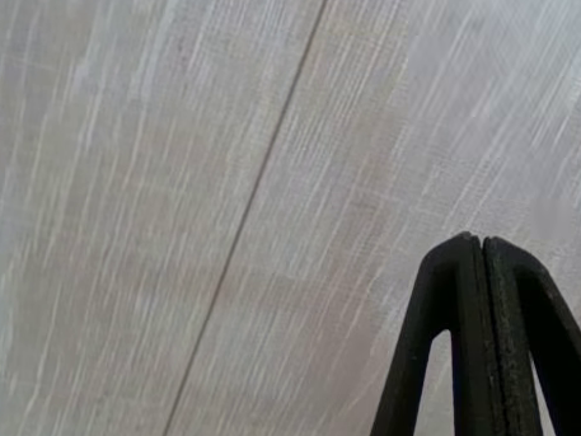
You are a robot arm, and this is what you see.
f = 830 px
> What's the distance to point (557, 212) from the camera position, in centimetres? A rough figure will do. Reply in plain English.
The z-distance from the camera to point (557, 212) is 27 centimetres.
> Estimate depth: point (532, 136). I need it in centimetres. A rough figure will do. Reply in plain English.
The camera is separated from point (532, 136) by 26 centimetres.
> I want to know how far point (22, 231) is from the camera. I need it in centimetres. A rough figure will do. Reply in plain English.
The z-distance from the camera to point (22, 231) is 26 centimetres.
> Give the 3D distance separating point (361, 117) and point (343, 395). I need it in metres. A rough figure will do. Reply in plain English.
The Euclidean distance from point (361, 117) to point (343, 395) measures 0.11 metres.
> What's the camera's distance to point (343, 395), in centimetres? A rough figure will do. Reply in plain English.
From the viewpoint of this photo, point (343, 395) is 30 centimetres away.
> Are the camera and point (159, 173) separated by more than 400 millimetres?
No
